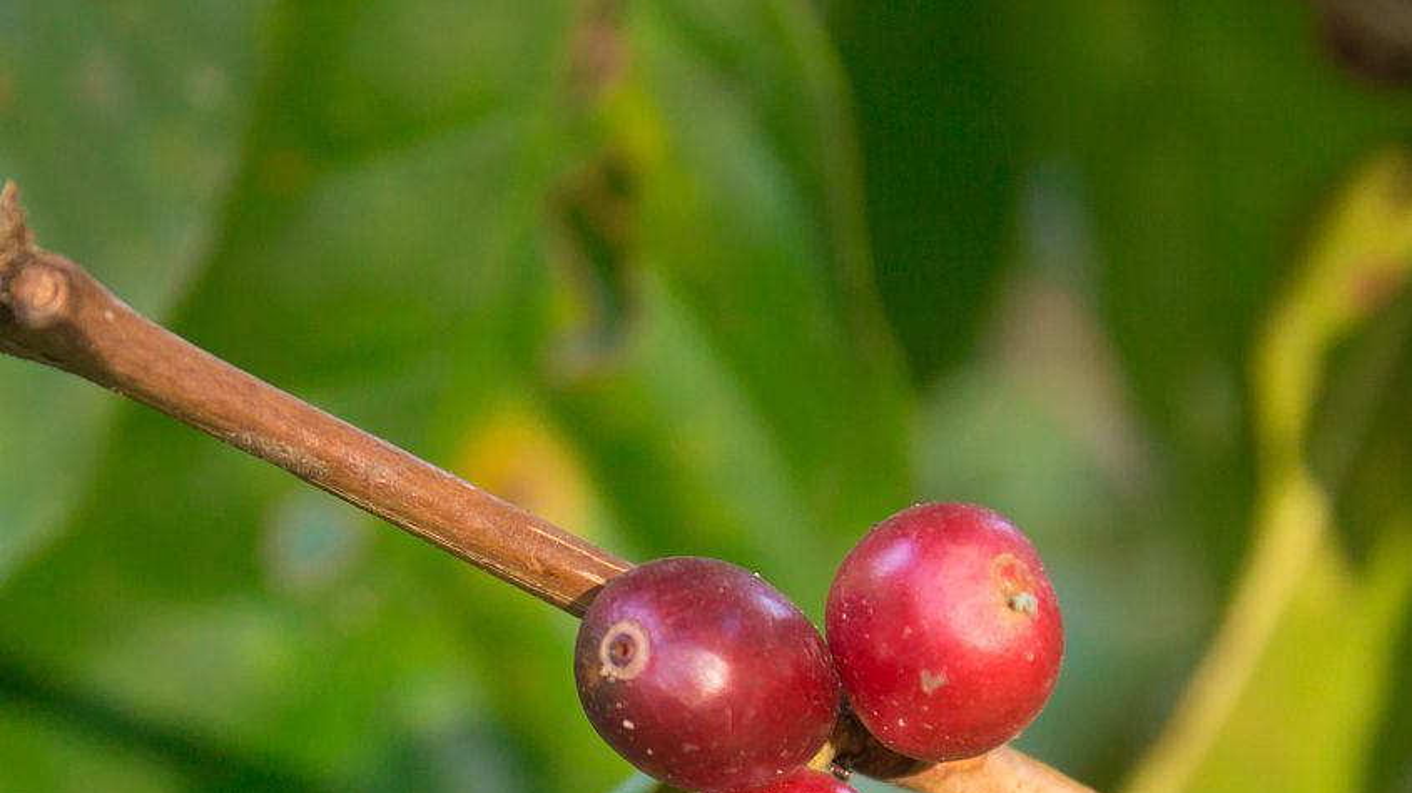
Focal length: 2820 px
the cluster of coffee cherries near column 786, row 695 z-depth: 15 cm
